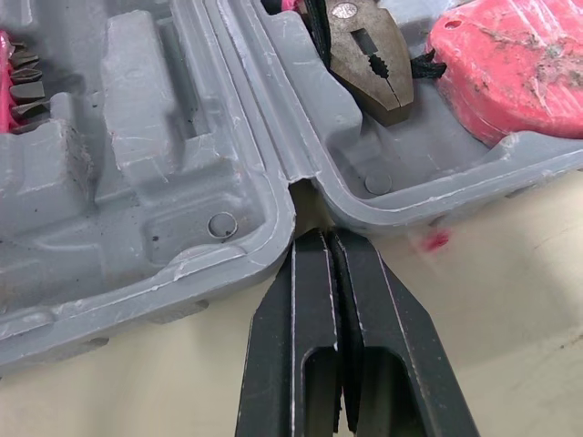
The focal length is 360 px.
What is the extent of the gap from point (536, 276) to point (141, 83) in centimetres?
12.6

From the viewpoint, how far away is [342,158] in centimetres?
10.4

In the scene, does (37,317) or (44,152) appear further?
(44,152)

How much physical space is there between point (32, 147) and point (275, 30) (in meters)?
0.08

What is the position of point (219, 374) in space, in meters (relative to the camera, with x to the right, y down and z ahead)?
(-0.017, 0.036, 0.084)

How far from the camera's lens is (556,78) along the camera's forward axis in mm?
98

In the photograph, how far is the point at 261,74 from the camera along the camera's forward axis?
103mm

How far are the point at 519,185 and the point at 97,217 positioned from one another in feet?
0.36

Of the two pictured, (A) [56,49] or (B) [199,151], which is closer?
(B) [199,151]

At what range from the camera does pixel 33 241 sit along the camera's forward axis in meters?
0.10

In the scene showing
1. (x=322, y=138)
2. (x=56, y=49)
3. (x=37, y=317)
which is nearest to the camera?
(x=37, y=317)

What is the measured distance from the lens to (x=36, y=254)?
9.5 centimetres

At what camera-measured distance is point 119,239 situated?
96mm

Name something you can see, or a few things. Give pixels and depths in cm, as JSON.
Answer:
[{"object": "red tape measure", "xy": [513, 62], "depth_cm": 10.1}]

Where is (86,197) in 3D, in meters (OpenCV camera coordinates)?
(-0.057, -0.007, 0.100)

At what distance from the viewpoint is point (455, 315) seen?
0.09 m

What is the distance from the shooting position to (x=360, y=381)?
2.36 inches

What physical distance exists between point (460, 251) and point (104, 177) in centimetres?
10.2
